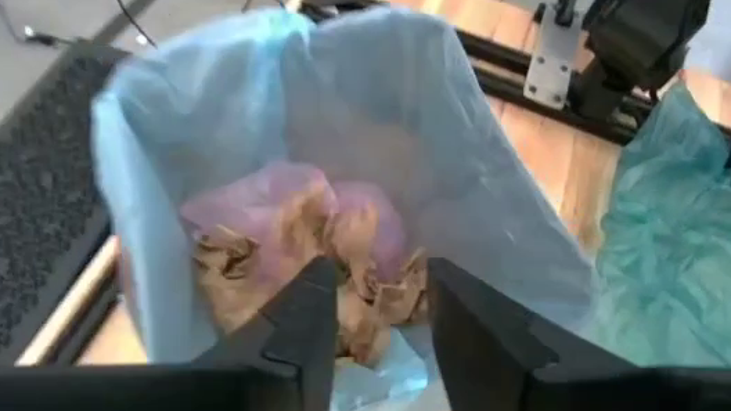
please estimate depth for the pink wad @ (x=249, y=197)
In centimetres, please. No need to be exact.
The depth is 27 centimetres.
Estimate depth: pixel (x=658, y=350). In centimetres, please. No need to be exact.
Approximately 38 centimetres.
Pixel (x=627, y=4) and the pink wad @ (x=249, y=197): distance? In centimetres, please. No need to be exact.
It's about 39 centimetres.
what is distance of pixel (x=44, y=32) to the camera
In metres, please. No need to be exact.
1.51 metres or so.
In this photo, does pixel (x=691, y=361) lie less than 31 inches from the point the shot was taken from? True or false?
True.
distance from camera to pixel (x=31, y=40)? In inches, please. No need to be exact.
I'd estimate 59 inches.
